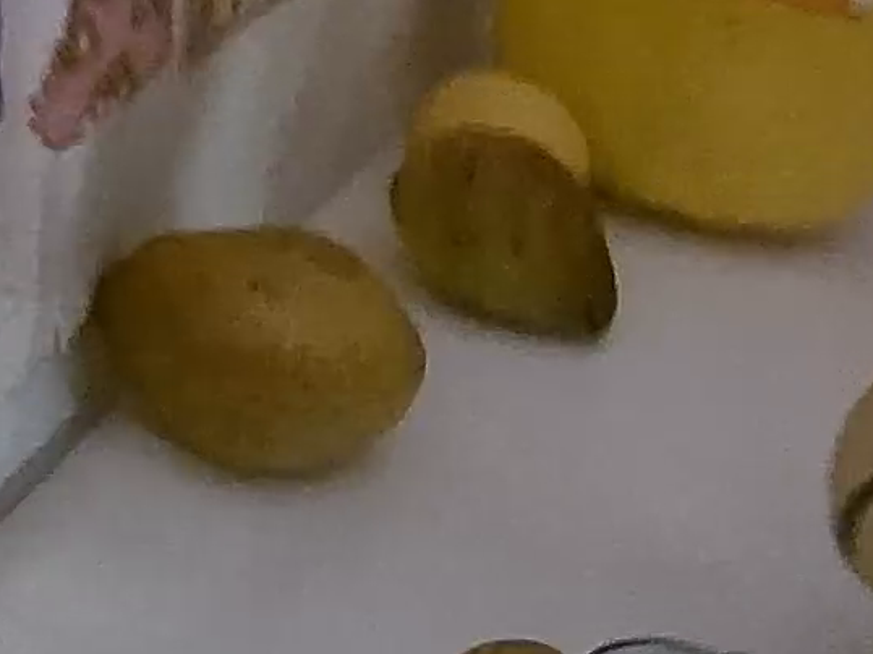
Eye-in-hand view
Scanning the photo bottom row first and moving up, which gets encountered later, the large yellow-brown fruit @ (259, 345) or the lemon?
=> The lemon
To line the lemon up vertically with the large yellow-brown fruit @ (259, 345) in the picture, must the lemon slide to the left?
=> Yes
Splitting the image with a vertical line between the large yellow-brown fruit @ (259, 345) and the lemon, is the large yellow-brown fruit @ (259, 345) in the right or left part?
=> Left
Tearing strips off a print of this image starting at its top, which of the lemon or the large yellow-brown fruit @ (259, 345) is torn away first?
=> The lemon
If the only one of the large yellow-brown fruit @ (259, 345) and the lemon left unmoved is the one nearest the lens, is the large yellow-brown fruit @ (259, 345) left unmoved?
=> Yes
